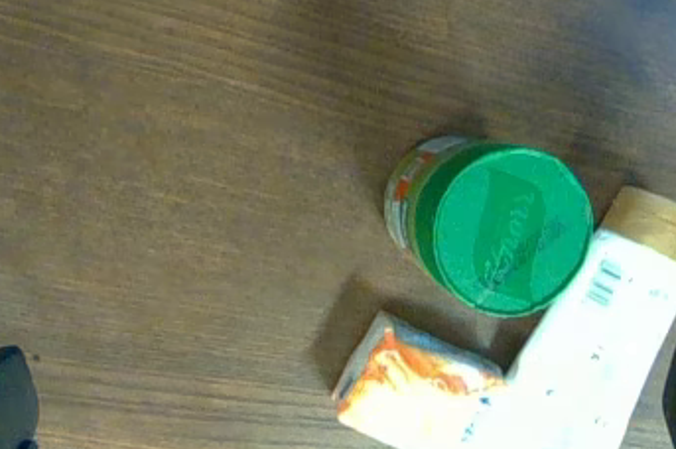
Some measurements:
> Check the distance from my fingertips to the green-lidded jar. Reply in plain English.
15.5 cm, roughly.
